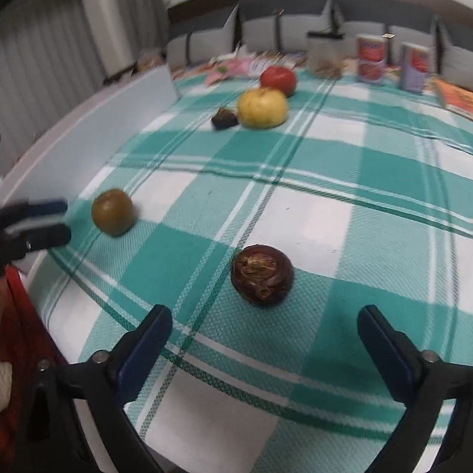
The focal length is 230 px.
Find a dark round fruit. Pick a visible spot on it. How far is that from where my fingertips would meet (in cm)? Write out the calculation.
Where the fingertips would meet: pixel (265, 305), depth ≈ 12.9 cm
Dark round fruit: pixel (260, 270), depth ≈ 14.4 cm
Ahead = object depth − fingertip depth = 14.4 − 12.9 = 1.5 cm
Right of the fingertips ≈ -0.3 cm
Down from the fingertips ≈ -1.8 cm
Distance = √(ahead² + right² + down²) = √(1.5² + (-0.3)² + (-1.8)²) = 2.4 cm
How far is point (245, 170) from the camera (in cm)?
24.1
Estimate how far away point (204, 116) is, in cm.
35.5
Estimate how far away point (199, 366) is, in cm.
13.3
